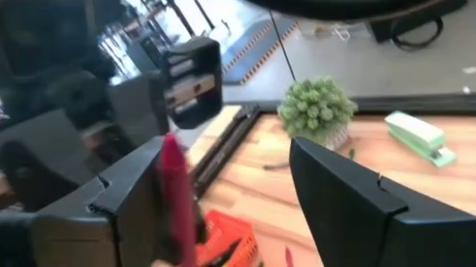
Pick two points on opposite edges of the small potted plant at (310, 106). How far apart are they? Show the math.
Real size ≈ 12.6 cm
Opposite edges: (284, 98), (350, 120)
Size in pixels = √((350 - 284)² + (120 - 98)²) = 70 px
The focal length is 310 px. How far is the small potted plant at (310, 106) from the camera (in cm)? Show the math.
Distance from the camera = focal length · real size / size in pixels = 310 · 12.6 / 70 = 55.8 cm
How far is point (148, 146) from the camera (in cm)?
9.5
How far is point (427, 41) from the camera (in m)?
2.109
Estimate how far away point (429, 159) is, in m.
0.494
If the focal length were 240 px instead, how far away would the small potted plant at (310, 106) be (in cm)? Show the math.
Distance from the camera = focal length · real size / size in pixels = 240 · 12.6 / 70 = 43.2 cm
